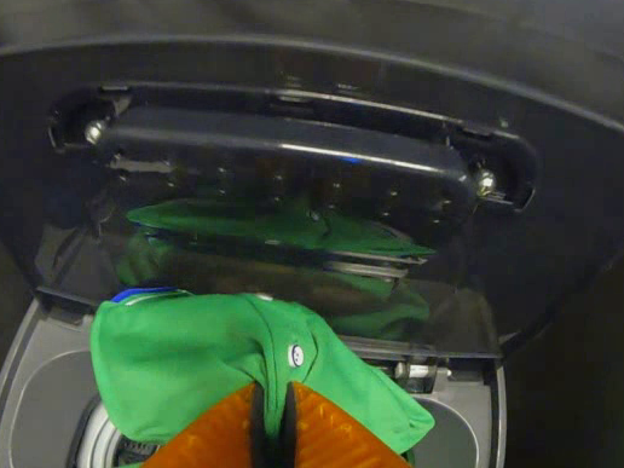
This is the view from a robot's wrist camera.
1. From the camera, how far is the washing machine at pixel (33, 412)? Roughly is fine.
20 centimeters
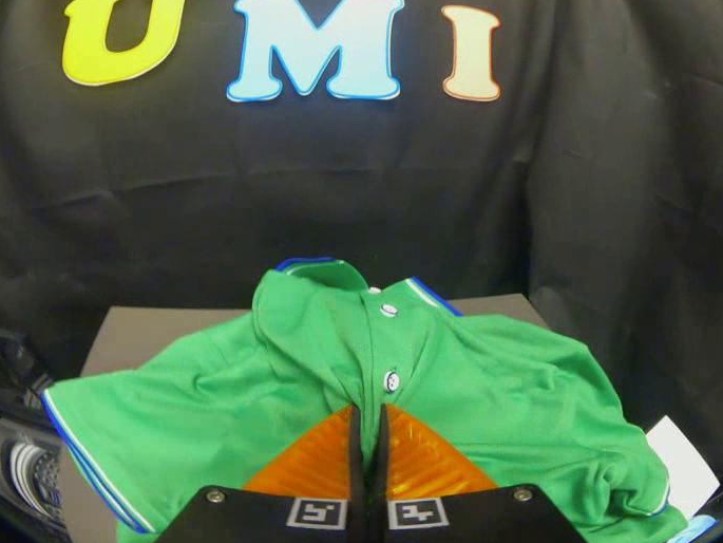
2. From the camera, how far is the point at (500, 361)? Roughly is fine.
19 centimeters
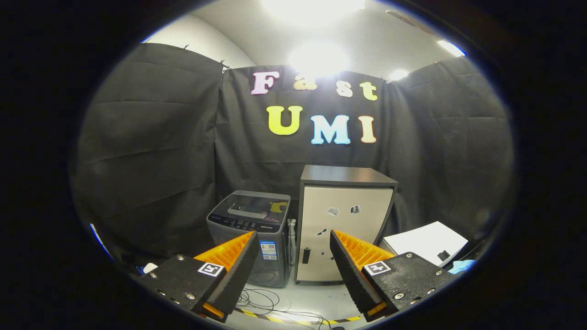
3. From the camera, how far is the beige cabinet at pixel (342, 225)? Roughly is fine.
59 centimeters
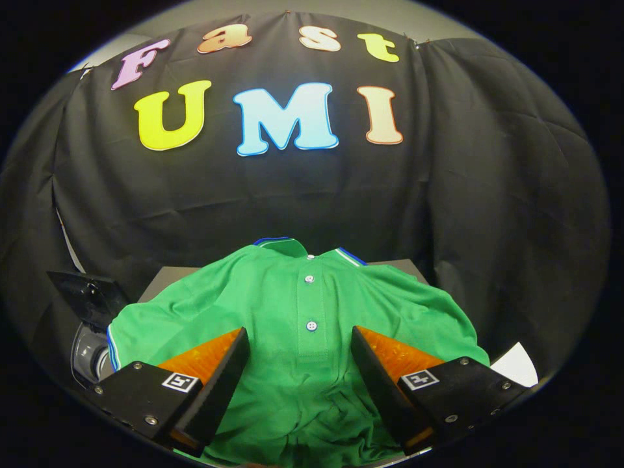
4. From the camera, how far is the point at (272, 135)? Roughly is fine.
64 centimeters
